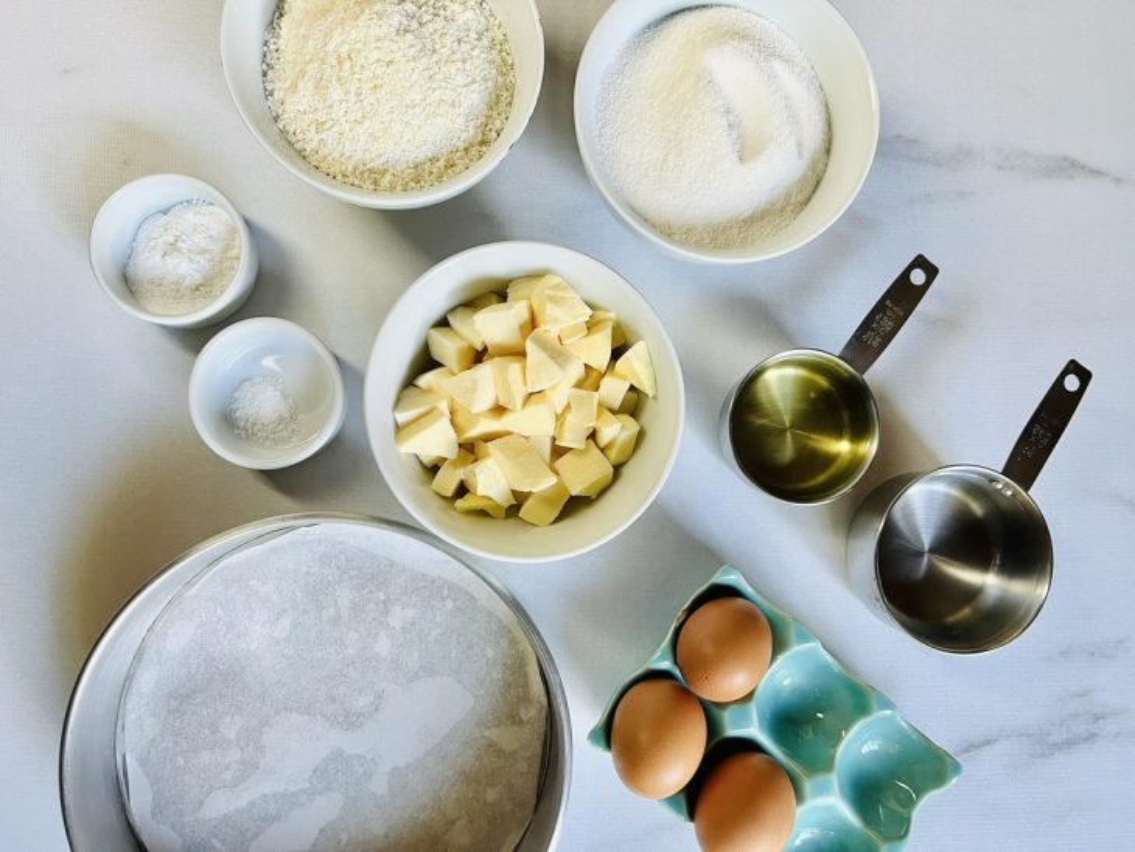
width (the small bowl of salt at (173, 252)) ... 8.2 centimeters
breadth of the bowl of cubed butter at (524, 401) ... 14.7 centimeters
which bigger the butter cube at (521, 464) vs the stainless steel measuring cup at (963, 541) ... The stainless steel measuring cup
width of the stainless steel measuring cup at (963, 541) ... 10.1 centimeters
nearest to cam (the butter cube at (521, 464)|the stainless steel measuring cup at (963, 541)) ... The butter cube
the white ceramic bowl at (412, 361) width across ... 14.6 centimeters
